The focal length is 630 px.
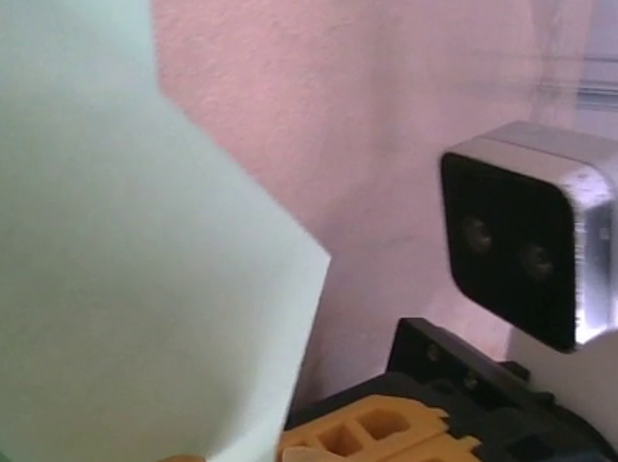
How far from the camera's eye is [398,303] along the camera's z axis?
0.237m

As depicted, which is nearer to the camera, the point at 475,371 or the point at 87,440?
the point at 87,440

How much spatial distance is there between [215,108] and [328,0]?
0.048 m

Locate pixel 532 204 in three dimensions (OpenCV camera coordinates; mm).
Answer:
(45, -5, 132)

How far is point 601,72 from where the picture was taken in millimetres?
585

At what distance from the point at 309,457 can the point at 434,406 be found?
78 millimetres

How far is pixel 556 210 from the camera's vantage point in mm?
128

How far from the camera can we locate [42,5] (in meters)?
0.076

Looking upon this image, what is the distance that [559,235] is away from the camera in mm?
130

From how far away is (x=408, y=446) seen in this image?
0.461 feet

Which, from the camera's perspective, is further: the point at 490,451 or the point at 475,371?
the point at 475,371

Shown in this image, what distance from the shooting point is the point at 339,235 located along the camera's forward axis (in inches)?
6.95

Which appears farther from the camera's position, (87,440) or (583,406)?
(583,406)

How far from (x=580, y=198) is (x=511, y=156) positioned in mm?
19

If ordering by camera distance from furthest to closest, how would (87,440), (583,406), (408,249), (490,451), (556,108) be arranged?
(556,108), (408,249), (583,406), (490,451), (87,440)

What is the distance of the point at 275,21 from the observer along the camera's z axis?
0.128 metres

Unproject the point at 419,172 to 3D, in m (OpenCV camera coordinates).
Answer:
(0.038, -0.021, 0.228)

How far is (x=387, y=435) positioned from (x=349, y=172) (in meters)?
0.070

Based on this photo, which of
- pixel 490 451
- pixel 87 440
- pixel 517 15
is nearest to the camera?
pixel 87 440

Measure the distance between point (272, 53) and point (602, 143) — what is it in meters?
0.072

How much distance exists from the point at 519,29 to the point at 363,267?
0.189 metres

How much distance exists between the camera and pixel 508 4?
0.967 feet

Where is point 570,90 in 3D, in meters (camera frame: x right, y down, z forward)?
(0.206, -0.111, 0.525)
